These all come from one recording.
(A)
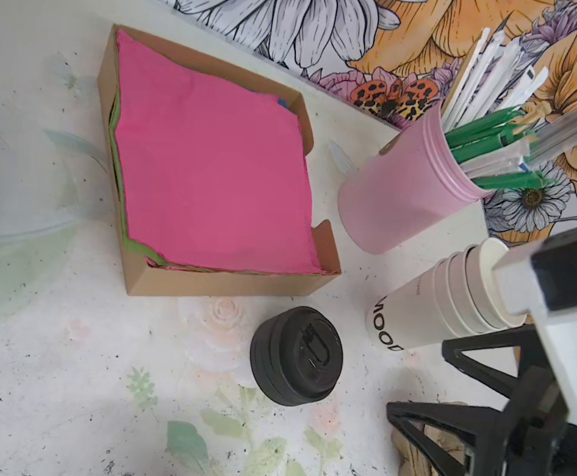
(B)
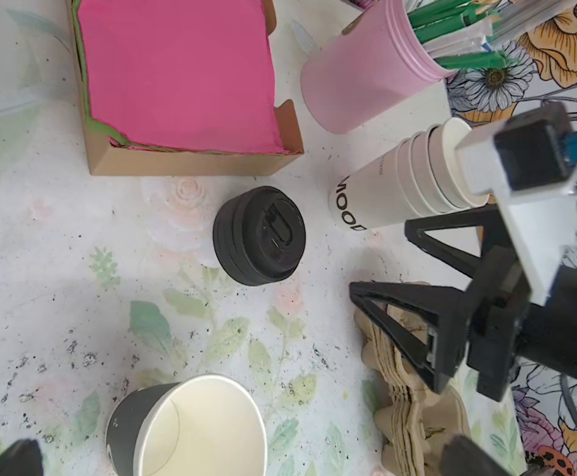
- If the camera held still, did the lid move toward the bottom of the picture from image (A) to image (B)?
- No.
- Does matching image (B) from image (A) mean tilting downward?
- Yes.
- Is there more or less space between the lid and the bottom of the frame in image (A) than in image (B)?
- Less.
